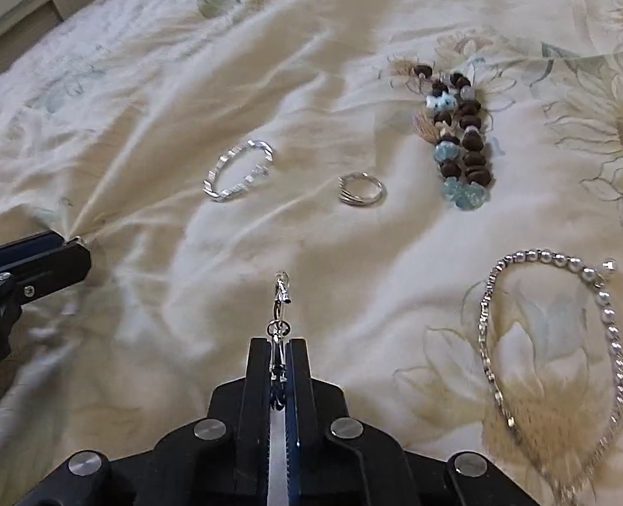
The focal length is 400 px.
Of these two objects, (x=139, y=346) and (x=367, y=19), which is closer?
(x=139, y=346)

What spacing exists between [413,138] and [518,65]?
9.3 centimetres

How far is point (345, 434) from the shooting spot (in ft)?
0.260

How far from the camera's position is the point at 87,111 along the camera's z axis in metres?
0.267

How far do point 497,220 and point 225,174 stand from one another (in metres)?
0.132

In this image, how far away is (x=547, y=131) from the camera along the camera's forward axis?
161 mm

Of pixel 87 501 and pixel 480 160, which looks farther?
pixel 480 160

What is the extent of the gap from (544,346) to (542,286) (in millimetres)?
22

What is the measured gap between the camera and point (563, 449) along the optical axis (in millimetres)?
95

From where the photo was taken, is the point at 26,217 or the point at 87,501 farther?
the point at 26,217

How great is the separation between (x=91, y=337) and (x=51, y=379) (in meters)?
0.029

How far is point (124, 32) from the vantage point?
445 mm

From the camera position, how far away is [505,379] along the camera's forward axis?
0.112 metres

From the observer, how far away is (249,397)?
0.092 metres

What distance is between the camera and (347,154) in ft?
0.627

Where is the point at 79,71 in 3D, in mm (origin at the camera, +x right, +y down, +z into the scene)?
(-227, -181, 318)

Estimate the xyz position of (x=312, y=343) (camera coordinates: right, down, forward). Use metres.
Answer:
(0.000, 0.032, 0.141)
